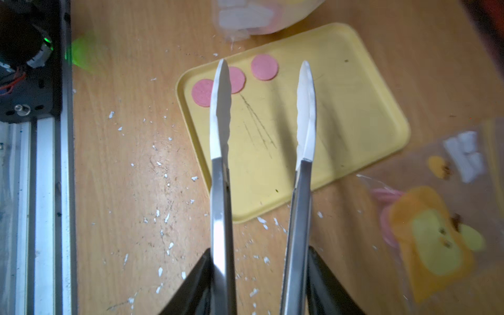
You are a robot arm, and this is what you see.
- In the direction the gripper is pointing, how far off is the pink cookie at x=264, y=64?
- approx. 10 inches
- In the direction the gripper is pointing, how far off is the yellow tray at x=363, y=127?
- approx. 8 inches
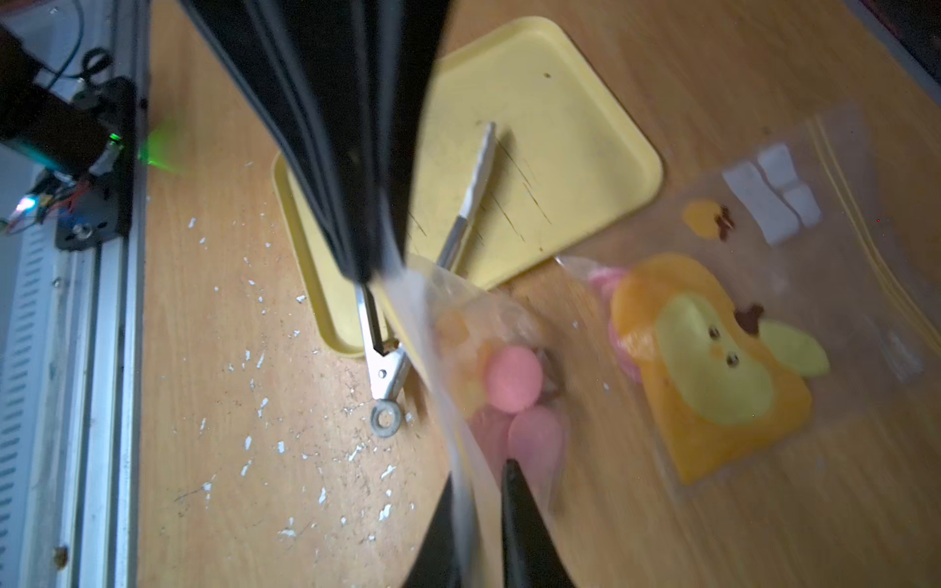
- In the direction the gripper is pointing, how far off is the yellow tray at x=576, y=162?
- approx. 9 inches
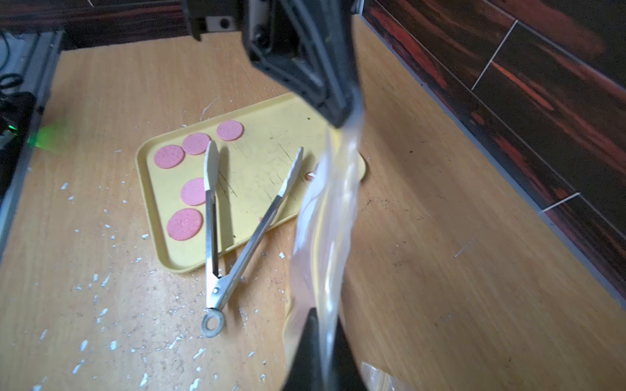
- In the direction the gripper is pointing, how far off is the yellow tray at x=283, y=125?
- approx. 13 inches
